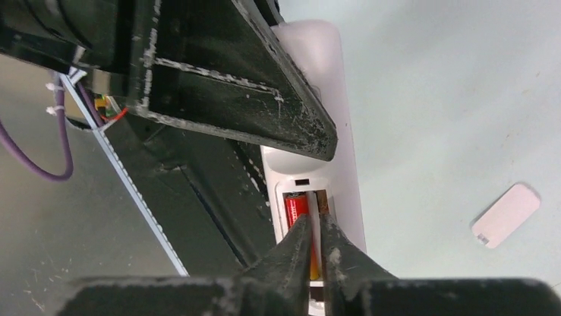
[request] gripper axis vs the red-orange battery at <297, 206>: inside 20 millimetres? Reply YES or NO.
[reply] YES.
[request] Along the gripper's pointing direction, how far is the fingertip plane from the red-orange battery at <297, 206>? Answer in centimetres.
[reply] Approximately 0.5 centimetres.
